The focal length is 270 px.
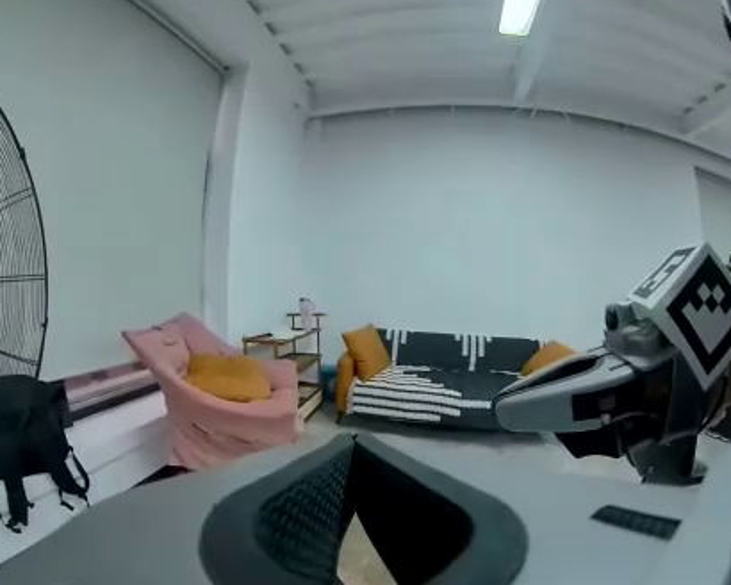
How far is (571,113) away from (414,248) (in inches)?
73.28

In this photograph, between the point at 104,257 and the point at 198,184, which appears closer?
the point at 104,257

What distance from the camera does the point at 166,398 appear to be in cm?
77.7

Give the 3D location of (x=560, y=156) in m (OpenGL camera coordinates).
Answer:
(1.703, 1.198, -1.938)

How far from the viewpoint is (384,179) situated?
2.287 meters

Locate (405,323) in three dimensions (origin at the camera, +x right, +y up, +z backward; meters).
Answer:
(0.341, -0.264, -2.258)

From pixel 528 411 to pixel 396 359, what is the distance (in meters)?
2.076

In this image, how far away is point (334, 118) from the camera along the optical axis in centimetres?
238.5

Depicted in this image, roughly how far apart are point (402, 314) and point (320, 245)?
37.85 inches

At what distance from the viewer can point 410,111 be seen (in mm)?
2223

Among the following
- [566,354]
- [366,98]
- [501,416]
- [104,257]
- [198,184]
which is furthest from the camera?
[366,98]

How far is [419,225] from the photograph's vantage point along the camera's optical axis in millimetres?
2228

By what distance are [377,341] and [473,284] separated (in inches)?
36.19

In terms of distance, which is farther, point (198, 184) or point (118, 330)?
point (198, 184)

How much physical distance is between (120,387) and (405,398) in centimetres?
164.8

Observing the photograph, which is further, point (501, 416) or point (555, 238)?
point (555, 238)

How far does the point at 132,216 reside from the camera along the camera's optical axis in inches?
40.31

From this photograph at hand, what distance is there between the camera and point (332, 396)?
210.2 cm

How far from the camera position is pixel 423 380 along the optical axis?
5.775 feet

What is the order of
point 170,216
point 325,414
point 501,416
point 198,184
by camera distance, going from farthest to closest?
point 325,414, point 198,184, point 170,216, point 501,416

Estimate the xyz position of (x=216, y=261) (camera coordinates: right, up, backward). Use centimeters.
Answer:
(-88.3, 19.2, -146.9)

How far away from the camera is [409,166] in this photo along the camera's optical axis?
2.240m

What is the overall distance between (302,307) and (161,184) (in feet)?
4.036
